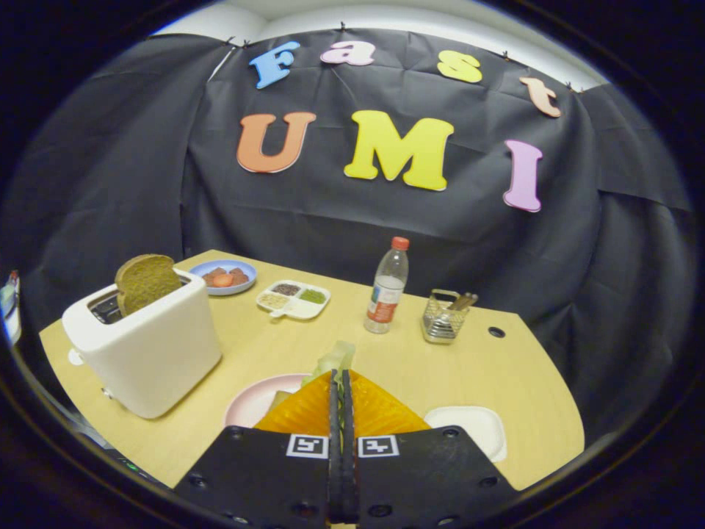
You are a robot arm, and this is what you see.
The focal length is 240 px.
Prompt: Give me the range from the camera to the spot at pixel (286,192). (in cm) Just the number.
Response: 79.4

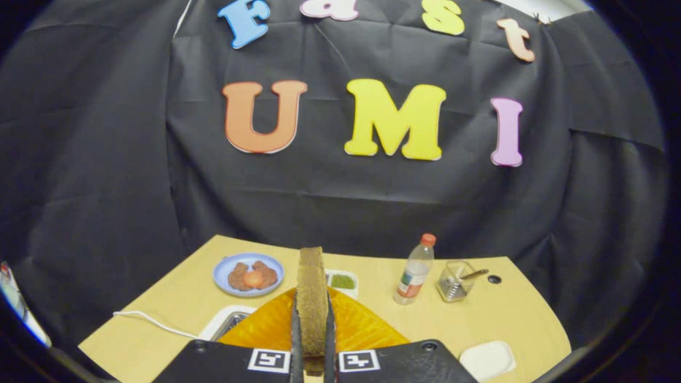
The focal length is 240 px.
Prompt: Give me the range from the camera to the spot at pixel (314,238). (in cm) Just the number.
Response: 87.8

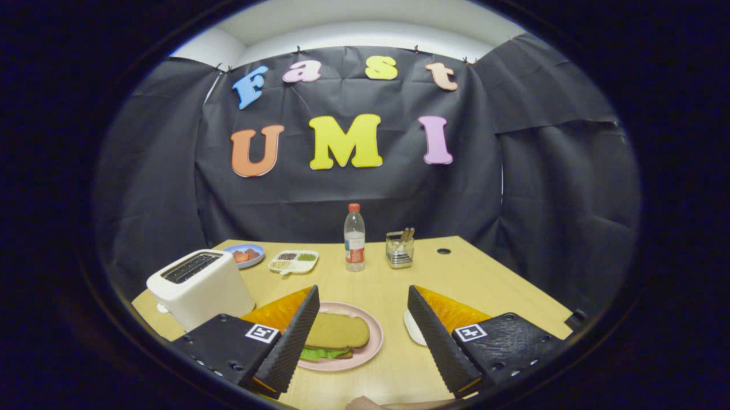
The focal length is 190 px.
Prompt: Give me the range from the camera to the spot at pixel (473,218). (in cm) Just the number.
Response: 88.8

